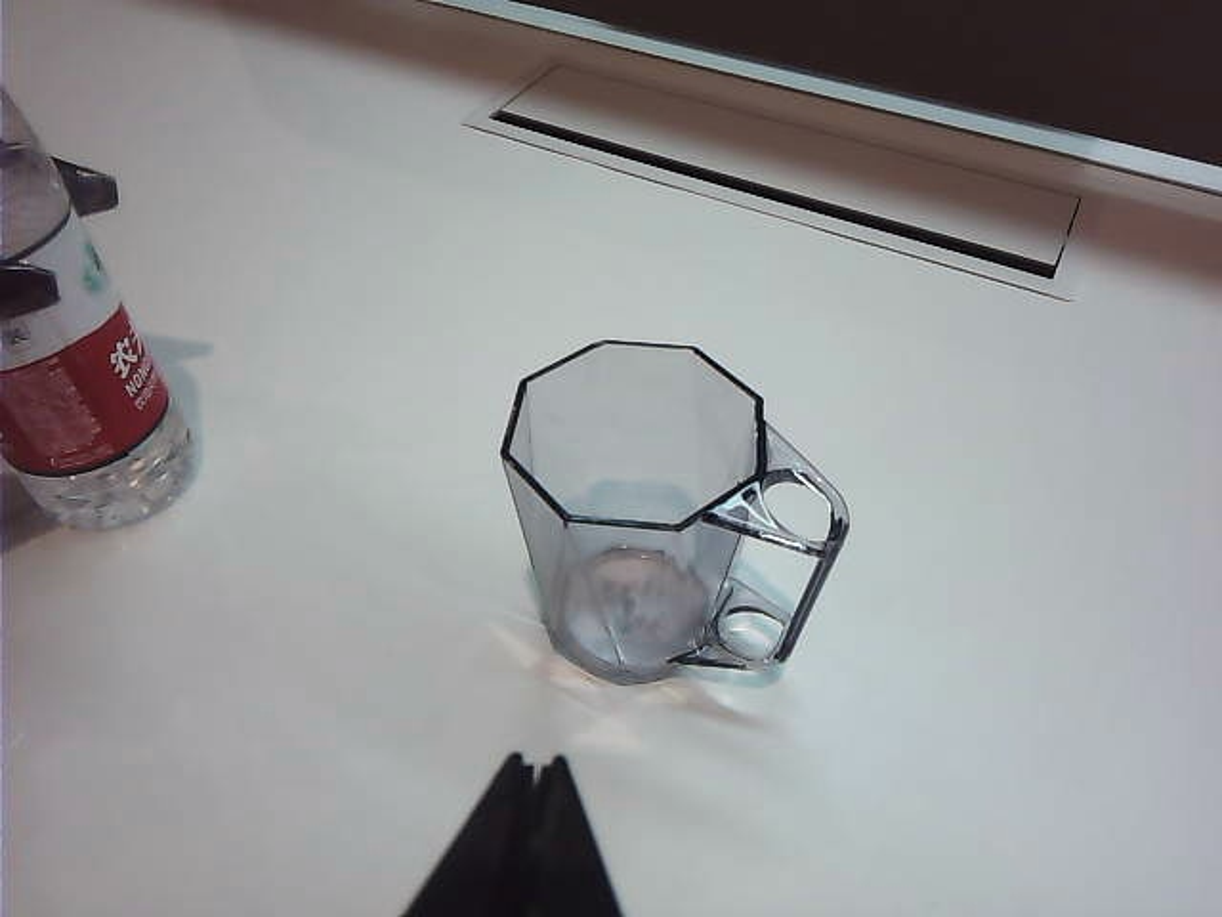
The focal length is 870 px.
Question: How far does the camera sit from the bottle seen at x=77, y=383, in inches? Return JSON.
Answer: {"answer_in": 12.0}

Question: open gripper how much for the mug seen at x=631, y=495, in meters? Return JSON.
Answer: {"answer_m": 0.091}

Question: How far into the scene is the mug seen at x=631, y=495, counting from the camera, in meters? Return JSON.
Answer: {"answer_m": 0.323}

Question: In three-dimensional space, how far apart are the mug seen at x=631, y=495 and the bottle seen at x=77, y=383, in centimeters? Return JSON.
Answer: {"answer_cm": 19.8}

